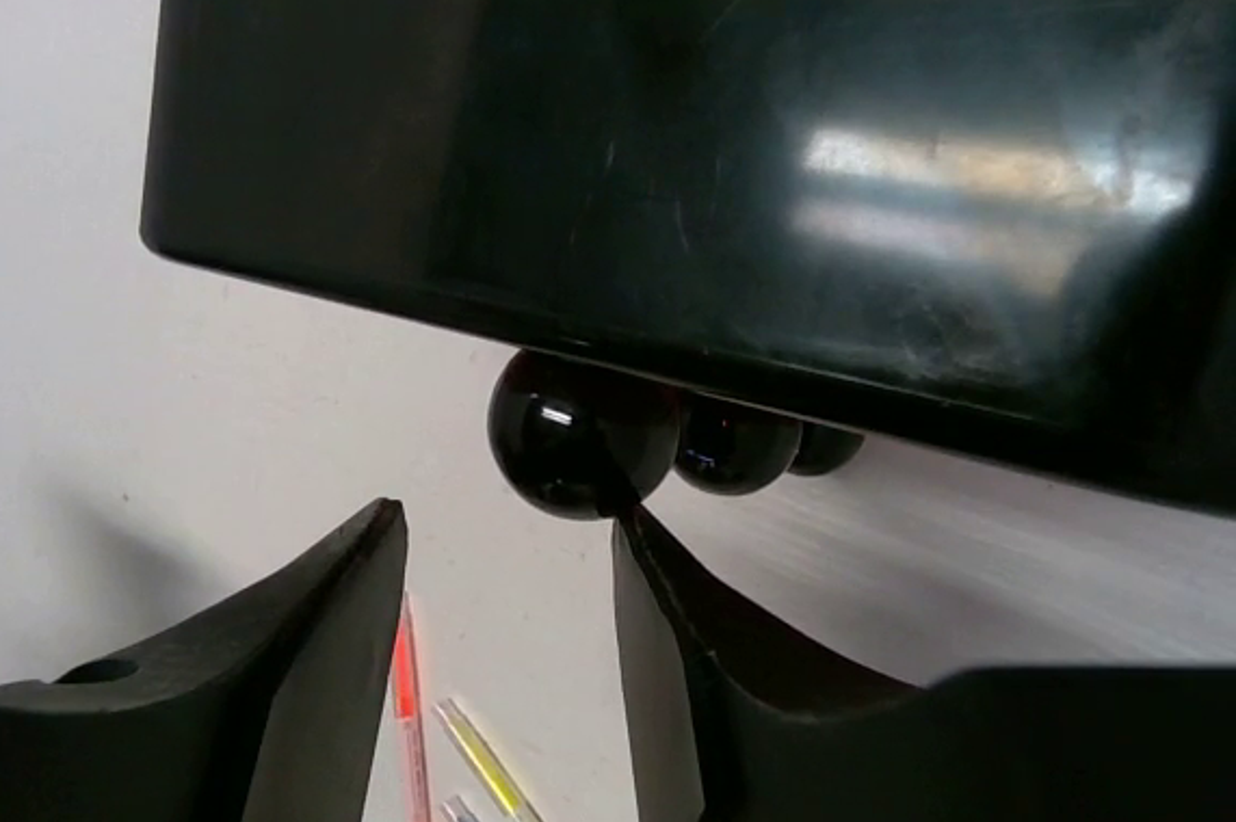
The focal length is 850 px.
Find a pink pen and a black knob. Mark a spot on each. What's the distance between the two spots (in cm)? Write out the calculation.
Pink pen: pixel (410, 740), depth ≈ 36.8 cm
Black knob: pixel (583, 435), depth ≈ 13.5 cm
Difference across the image ≈ 15.0 cm
Depth difference = 36.8 - 13.5 = 23.3 cm
Total distance = √(difference across the image² + depth difference²) = √(15.0² + 23.3²) = 27.7 cm
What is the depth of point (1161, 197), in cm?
6.5
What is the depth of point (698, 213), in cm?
8.6
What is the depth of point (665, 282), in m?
0.089
